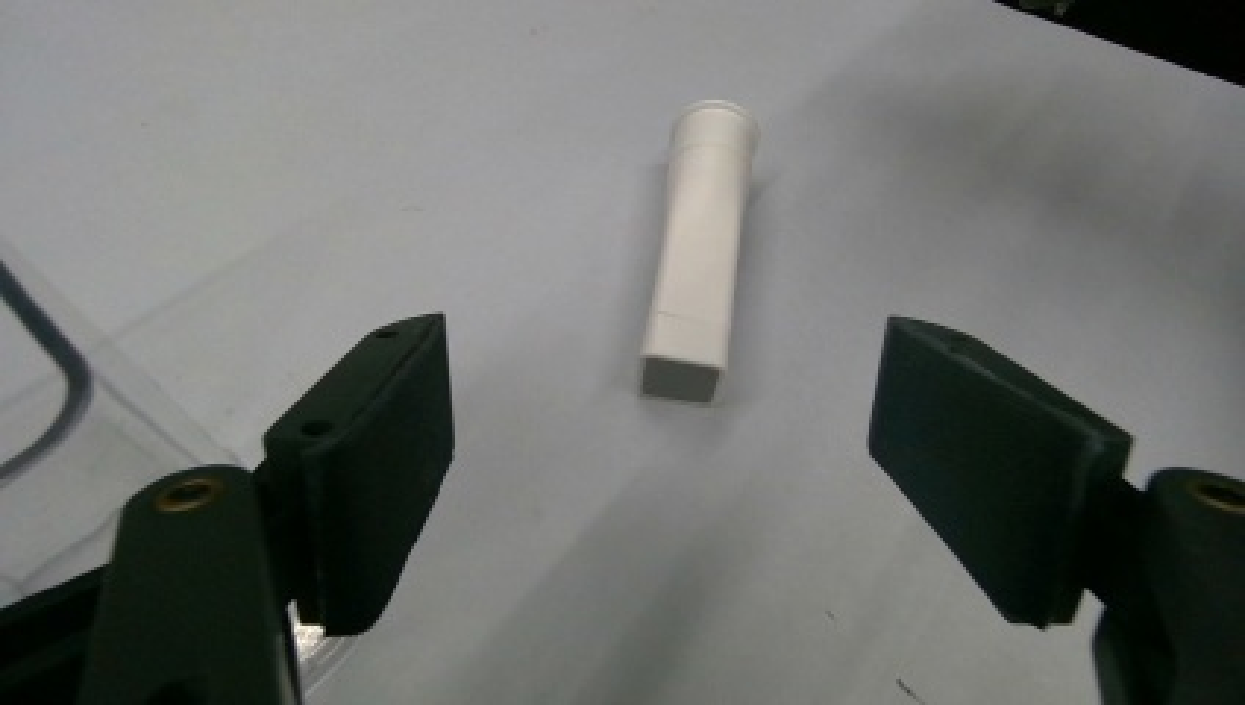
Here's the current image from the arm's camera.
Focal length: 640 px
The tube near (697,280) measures 2.0 cm across.
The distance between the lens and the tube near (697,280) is 15.6 cm.
